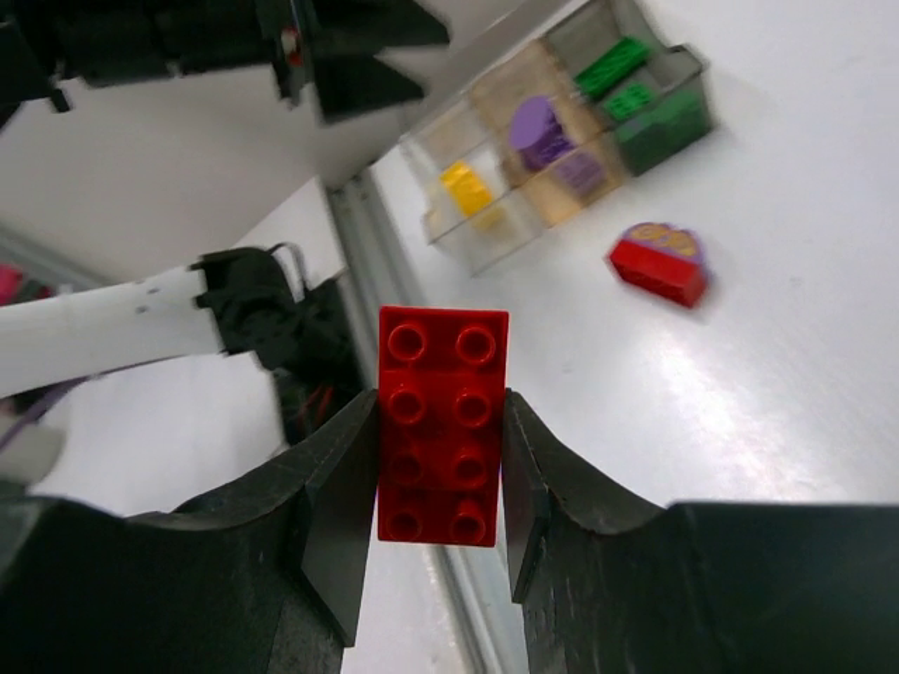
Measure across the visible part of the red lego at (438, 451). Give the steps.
True size ≈ 6.0 cm
Endpoints: (434, 542), (445, 309)
Apparent size = √((445 − 434)² + (542 − 309)²) = 233 px
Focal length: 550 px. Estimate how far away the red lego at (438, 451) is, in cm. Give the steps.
Depth = focal length × true size / apparent size = 550 × 6.0 / 233 = 14.2 cm
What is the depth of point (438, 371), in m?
0.136
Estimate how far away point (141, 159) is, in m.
0.635
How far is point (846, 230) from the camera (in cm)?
34.6
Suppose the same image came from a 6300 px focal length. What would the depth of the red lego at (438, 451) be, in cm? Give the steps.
Depth = focal length × true size / apparent size = 6300 × 6.0 / 233 = 162.2 cm
